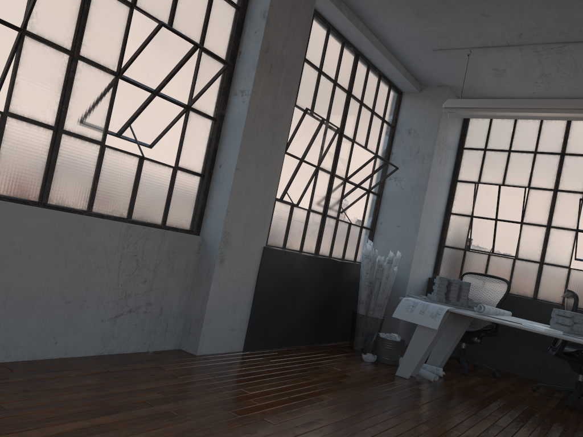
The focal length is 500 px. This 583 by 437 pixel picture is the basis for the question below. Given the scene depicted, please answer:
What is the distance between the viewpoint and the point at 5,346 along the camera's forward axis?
9.24 ft

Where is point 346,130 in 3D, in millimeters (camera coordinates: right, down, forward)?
(607, -1133, 5573)

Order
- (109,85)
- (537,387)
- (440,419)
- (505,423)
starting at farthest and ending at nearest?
(537,387) → (505,423) → (440,419) → (109,85)

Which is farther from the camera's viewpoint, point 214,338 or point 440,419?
point 214,338

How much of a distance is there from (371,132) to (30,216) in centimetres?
419

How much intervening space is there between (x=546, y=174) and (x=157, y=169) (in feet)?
16.0

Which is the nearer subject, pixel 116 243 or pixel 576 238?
pixel 116 243

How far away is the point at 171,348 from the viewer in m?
3.84

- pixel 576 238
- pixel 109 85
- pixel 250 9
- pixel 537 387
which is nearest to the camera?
pixel 109 85

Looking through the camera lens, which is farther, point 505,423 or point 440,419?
point 505,423

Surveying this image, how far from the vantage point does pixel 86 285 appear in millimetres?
3168

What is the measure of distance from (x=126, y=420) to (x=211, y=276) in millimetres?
1566

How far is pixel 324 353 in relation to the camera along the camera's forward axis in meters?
4.86

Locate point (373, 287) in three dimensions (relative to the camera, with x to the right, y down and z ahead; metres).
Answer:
(0.89, 0.60, 5.47)

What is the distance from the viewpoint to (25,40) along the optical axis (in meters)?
2.73

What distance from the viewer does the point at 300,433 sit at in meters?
2.66

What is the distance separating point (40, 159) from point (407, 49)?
3.99m

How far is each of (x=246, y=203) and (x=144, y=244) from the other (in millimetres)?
897

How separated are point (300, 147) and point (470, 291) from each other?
2706 millimetres

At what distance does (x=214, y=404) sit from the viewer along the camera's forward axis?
284cm

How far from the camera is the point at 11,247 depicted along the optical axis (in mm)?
2759

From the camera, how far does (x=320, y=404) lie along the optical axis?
3238 millimetres

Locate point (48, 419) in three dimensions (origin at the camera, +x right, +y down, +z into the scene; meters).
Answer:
(-1.07, 0.82, 2.23)
